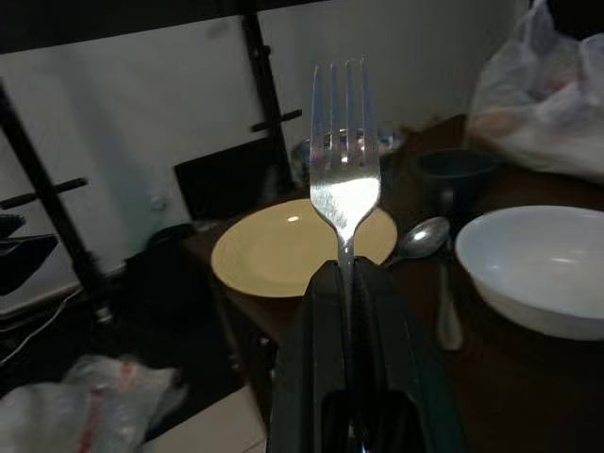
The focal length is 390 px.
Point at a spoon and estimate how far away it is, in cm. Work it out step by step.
Location: (427, 236)
Edge pixels: (406, 234), (427, 255)
Size in pixels = √((427 - 406)² + (255 - 234)²) = 30 px
Actual size ≈ 2.9 cm
Depth = focal length · actual size / size in pixels = 390 · 2.9 / 30 = 37.7 cm
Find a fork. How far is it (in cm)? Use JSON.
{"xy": [344, 170], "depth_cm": 12.6}
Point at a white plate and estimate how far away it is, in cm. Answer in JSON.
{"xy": [269, 255], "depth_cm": 43.1}
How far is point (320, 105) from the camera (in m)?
0.140
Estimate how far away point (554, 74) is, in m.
0.534
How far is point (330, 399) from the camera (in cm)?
6.5
